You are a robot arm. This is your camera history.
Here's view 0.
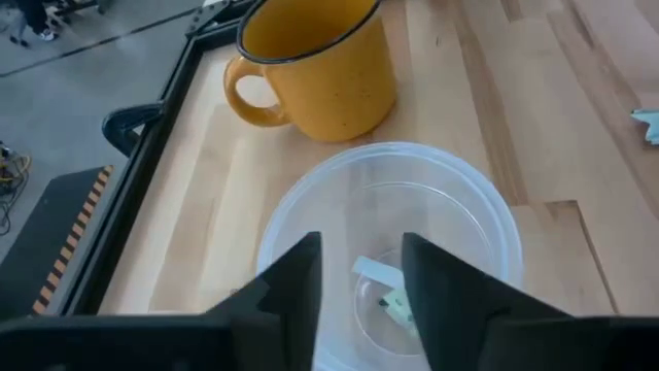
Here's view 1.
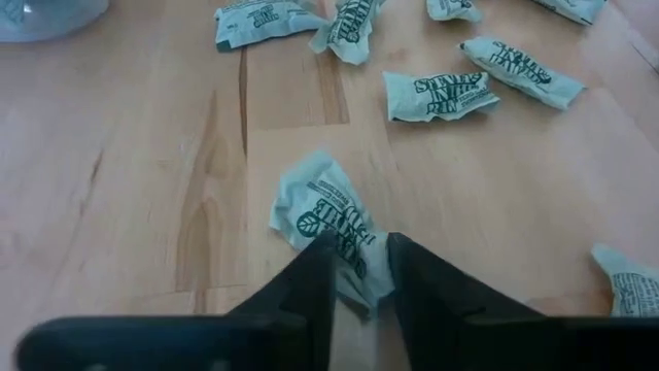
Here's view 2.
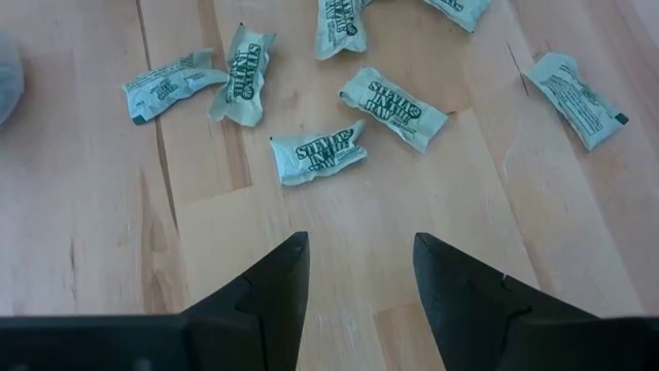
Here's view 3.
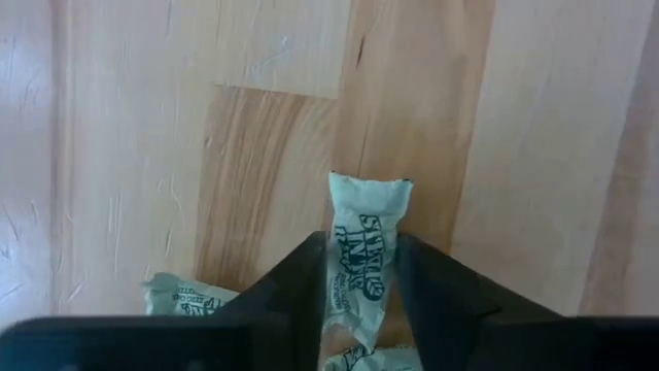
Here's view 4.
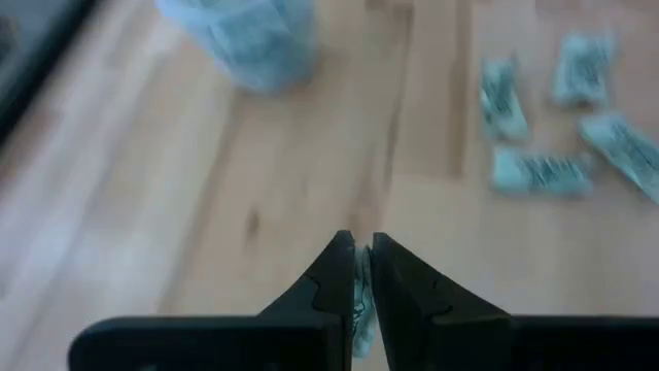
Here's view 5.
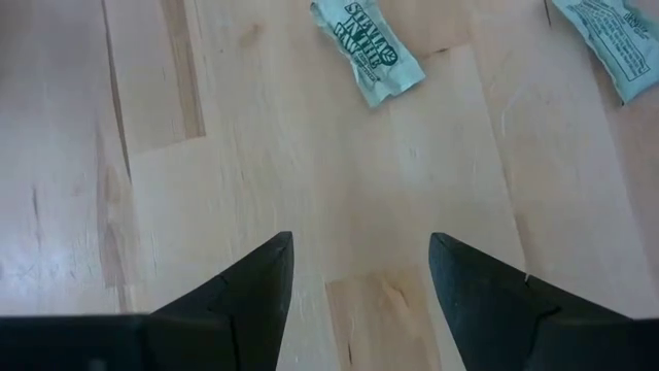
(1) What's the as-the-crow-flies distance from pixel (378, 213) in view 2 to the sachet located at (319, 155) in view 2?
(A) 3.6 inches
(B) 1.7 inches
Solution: (B) 1.7 inches
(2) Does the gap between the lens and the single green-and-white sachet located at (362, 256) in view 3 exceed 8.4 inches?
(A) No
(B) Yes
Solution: (A) No
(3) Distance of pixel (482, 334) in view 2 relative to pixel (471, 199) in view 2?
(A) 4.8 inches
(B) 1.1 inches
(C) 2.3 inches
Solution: (A) 4.8 inches
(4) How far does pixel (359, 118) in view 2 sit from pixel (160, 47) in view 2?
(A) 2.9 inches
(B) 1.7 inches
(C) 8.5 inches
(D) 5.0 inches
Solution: (D) 5.0 inches
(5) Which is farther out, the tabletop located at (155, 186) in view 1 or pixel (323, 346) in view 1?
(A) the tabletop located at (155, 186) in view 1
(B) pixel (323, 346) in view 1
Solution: (A) the tabletop located at (155, 186) in view 1
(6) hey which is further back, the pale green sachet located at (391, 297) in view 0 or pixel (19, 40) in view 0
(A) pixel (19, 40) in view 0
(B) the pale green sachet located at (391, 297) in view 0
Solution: (A) pixel (19, 40) in view 0
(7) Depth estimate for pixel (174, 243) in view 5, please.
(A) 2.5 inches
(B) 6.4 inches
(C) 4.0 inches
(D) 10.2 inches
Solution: (B) 6.4 inches
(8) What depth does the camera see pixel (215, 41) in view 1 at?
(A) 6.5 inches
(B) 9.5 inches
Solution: (A) 6.5 inches
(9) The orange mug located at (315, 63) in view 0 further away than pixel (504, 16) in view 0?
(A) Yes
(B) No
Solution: (B) No
